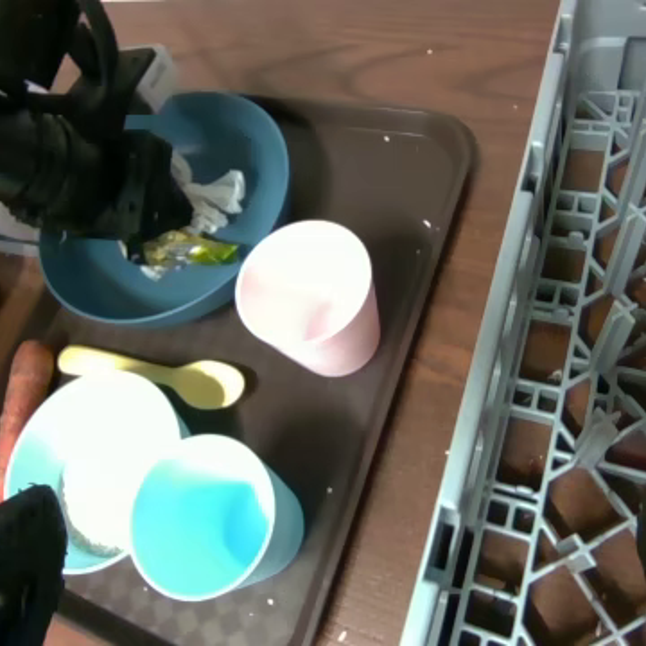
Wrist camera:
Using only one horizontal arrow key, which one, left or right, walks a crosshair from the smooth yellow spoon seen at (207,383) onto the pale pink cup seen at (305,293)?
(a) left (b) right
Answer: (b)
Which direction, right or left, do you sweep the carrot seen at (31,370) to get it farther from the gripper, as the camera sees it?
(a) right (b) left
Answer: (b)
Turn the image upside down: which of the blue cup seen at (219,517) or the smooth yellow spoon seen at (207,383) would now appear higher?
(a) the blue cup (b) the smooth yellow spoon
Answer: (a)
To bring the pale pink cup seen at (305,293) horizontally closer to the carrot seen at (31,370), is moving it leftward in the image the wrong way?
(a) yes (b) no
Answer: (b)
